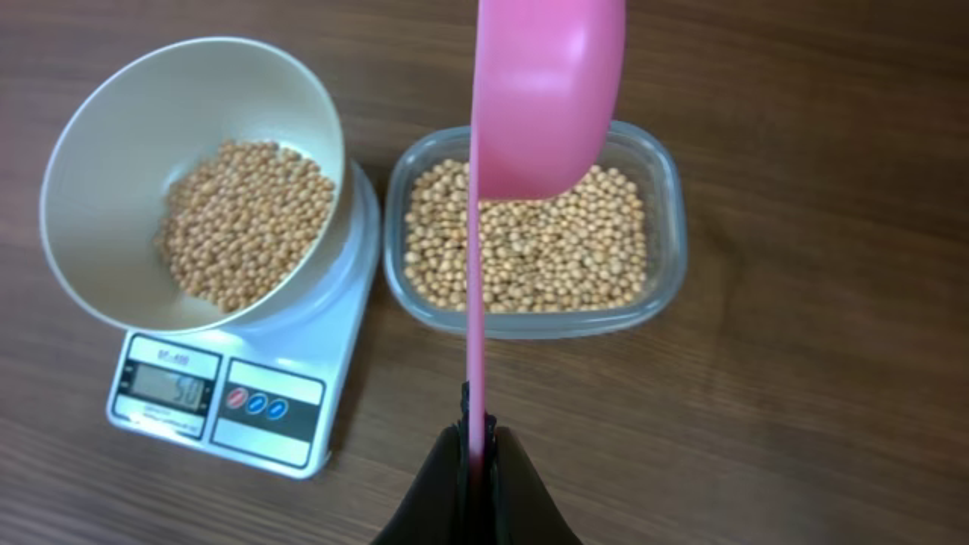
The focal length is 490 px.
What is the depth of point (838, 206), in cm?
32.3
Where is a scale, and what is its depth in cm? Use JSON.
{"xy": [227, 391], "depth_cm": 31.1}
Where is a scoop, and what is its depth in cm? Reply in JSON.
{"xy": [550, 40], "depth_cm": 11.0}
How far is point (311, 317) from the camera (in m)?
0.308
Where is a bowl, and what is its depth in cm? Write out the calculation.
Pixel: (214, 90)
Endpoints: (168, 45), (216, 326)
Size in the image = √((216 - 168)² + (326 - 45)²) = 285 px
Physical size ≈ 16.2 cm
Distance from the camera = focal length · physical size / size in the image = 490 · 16.2 / 285 = 27.9 cm
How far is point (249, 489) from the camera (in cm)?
31.4
